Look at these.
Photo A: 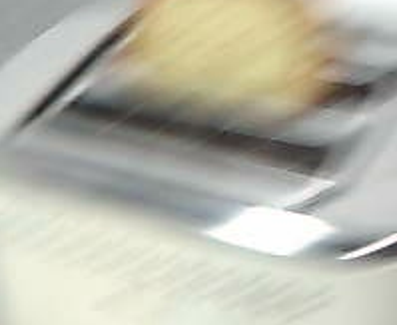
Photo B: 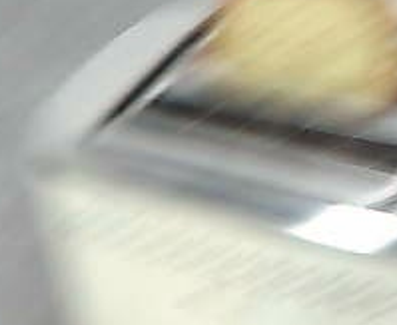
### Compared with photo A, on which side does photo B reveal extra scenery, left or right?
left

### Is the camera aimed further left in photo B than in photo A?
yes

